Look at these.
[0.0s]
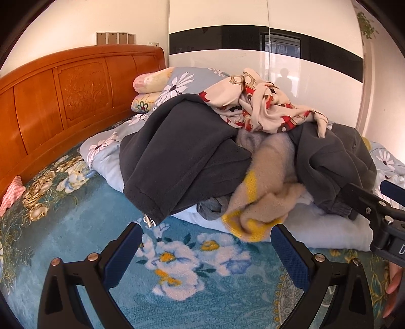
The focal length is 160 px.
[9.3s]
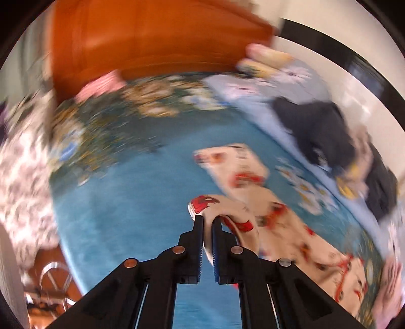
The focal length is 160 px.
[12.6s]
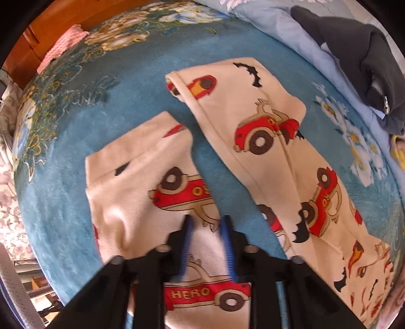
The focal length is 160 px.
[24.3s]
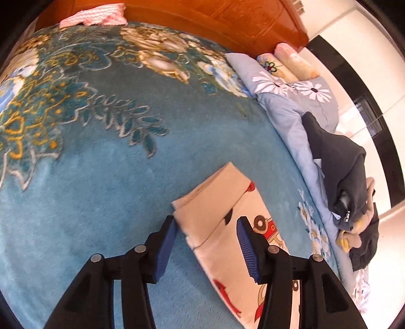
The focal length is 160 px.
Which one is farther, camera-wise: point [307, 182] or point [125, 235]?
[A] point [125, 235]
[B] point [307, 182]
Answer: B
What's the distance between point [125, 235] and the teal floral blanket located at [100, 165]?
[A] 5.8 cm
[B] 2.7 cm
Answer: A
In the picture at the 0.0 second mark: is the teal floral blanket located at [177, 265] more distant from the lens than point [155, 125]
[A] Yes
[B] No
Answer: B
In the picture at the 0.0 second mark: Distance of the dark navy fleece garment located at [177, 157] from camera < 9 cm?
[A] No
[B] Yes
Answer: A
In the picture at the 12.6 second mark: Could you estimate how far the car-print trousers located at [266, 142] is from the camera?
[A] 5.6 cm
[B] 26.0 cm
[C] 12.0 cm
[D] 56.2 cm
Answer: C
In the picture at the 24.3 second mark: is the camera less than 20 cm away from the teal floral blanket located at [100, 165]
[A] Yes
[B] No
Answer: A
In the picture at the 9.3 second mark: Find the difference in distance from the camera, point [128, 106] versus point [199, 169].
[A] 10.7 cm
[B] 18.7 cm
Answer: A
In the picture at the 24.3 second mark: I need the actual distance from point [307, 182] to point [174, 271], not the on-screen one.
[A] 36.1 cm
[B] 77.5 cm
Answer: A
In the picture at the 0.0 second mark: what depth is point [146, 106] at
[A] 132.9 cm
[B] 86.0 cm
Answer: B
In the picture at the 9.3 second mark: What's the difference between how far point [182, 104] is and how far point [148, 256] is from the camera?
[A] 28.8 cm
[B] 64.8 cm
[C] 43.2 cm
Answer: A
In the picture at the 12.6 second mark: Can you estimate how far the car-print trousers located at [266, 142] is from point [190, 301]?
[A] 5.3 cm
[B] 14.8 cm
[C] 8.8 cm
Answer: B
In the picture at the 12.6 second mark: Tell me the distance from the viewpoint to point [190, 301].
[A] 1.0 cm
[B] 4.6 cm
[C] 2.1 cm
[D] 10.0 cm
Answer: D
